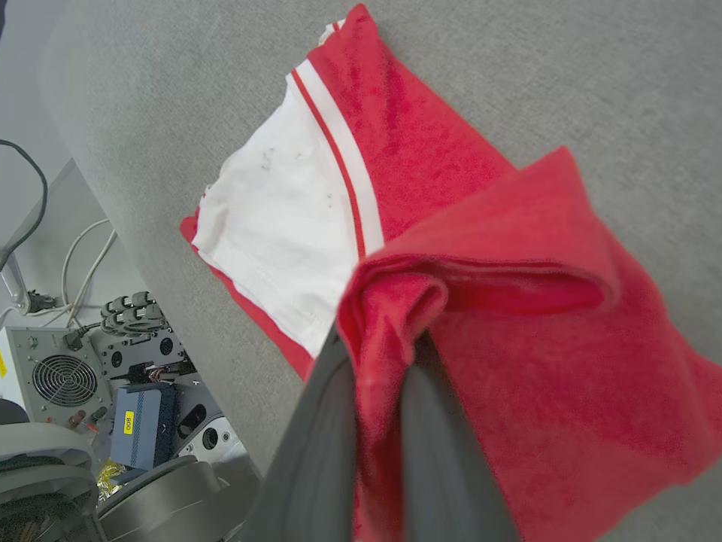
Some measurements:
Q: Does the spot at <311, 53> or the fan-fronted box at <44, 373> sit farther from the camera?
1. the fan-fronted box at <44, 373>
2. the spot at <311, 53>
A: 1
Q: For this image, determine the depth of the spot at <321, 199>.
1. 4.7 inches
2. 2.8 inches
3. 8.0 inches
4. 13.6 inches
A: 3
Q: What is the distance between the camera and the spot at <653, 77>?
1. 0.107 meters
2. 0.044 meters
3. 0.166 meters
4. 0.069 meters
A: 3
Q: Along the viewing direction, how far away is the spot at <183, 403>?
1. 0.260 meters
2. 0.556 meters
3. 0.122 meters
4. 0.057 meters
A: 2
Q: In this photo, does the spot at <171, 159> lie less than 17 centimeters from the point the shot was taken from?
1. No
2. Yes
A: 1
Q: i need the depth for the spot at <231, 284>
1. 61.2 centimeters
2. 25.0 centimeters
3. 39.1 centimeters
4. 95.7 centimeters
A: 2
